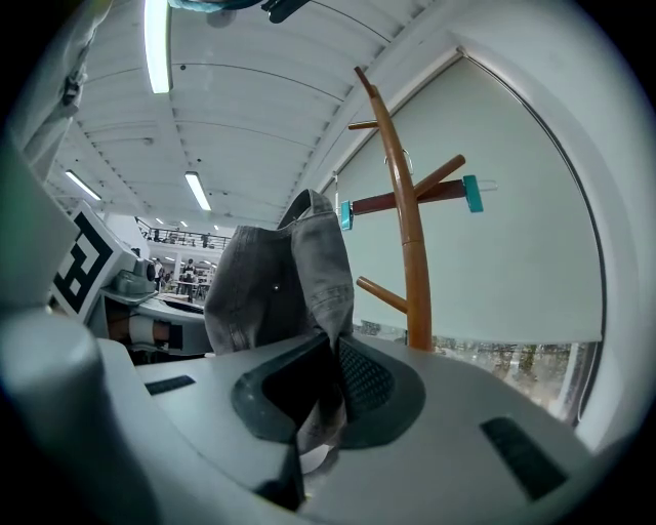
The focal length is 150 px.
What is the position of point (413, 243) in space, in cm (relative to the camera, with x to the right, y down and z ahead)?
(11.0, -1.5, 19.7)

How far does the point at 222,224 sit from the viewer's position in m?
3.161

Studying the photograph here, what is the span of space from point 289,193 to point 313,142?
4.021 ft

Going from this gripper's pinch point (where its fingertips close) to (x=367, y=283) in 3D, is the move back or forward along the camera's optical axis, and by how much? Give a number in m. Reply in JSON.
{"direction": "forward", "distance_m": 0.136}

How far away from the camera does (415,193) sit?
0.713 ft

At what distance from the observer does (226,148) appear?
157.6 cm

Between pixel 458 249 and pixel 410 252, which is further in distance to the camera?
pixel 458 249

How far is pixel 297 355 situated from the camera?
0.073 metres

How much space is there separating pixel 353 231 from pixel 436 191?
1201 mm

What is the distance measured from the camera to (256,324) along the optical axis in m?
0.110

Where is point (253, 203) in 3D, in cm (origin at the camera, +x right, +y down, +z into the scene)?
(-165.8, -106.9, 296.1)

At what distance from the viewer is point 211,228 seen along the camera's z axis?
3.431m

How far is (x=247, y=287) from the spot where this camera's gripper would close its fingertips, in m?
0.065

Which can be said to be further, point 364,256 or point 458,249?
point 364,256

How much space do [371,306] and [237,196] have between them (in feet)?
10.051

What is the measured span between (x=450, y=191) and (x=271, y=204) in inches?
132.40

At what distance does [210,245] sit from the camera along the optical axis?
3.690 metres

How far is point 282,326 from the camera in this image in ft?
0.380

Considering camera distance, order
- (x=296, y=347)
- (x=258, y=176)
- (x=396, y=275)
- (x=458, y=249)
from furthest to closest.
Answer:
(x=258, y=176) > (x=396, y=275) > (x=458, y=249) > (x=296, y=347)

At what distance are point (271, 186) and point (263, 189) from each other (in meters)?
0.181

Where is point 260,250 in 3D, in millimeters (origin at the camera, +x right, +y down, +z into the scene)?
(-57, -3, 116)

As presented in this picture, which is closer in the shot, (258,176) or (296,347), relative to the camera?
(296,347)

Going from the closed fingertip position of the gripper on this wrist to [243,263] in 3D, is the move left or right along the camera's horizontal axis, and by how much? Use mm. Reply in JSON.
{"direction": "left", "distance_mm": 62}

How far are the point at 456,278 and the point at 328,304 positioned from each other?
30.33 inches

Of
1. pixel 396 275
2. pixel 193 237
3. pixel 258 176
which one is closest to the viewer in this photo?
pixel 396 275

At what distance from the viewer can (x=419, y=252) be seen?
0.633ft

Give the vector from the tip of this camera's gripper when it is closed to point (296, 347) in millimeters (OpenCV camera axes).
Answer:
(-14, 1, -25)
